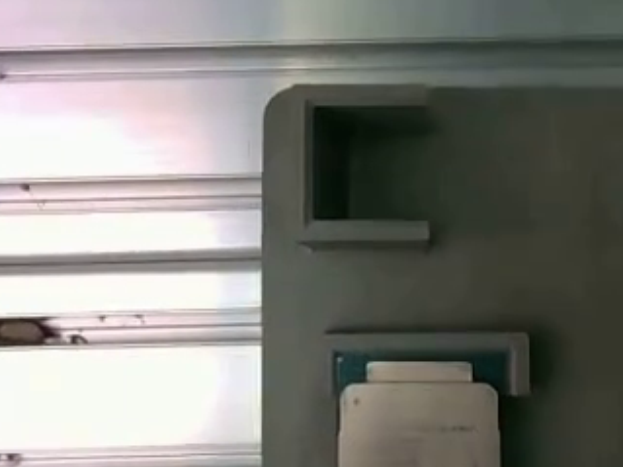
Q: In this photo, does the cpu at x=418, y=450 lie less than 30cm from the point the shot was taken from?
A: yes
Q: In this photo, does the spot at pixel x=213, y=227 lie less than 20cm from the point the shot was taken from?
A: no
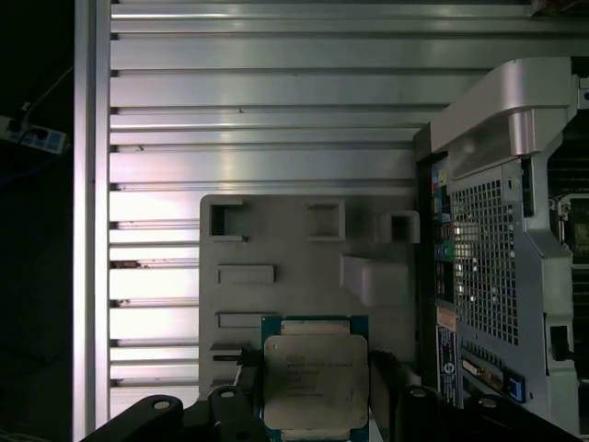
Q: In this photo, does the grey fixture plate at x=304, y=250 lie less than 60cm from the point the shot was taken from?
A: yes
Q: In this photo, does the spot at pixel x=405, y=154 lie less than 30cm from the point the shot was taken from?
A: no
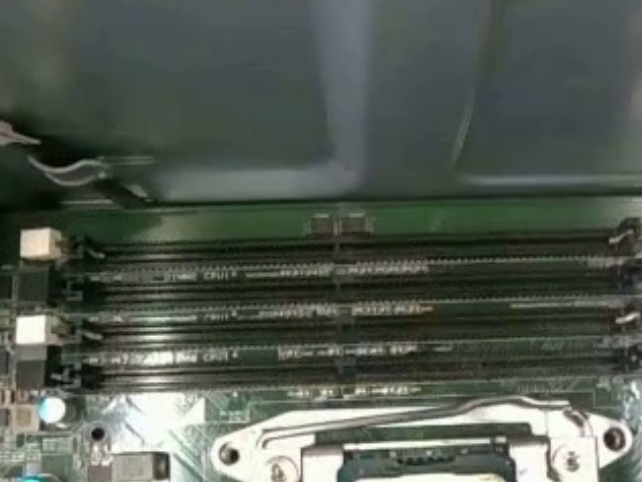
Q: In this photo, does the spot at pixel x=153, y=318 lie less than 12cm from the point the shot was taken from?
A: no
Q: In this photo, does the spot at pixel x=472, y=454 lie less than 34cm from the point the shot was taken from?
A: yes
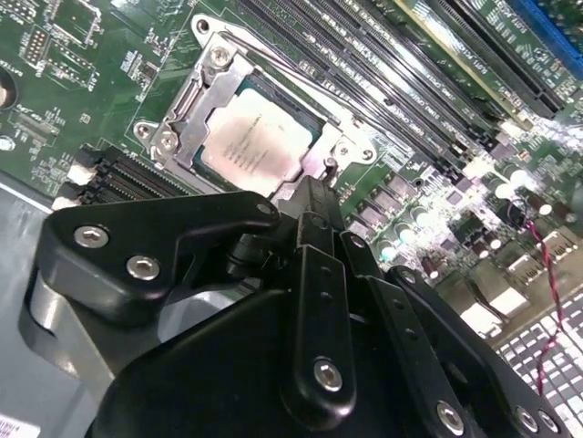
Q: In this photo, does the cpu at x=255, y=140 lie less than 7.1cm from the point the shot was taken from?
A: no
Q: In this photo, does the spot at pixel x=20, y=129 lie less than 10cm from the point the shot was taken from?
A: no
